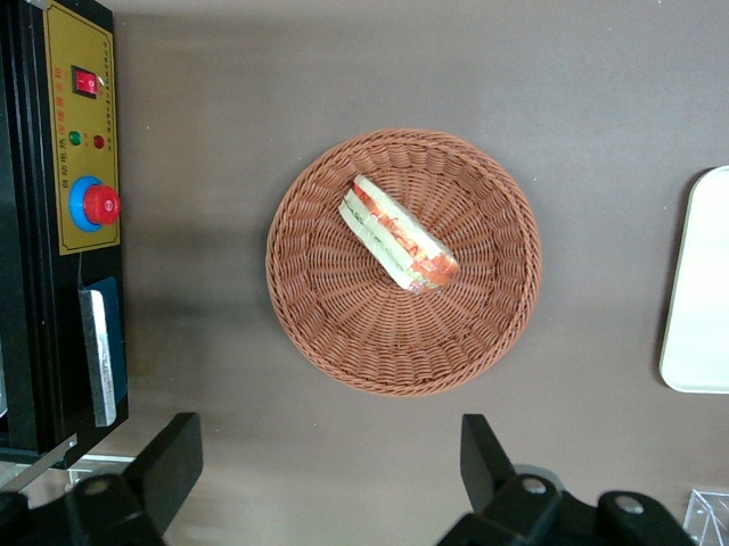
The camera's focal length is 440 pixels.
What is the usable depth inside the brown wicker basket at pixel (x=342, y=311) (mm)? 44 millimetres.
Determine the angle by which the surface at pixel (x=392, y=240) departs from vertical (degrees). 42°.
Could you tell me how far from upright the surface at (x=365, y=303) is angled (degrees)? 89°.
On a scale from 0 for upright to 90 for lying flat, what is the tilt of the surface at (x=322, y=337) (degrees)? 32°.
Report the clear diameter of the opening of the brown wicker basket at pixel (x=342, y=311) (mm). 275 millimetres.
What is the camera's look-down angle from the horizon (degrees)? 76°.
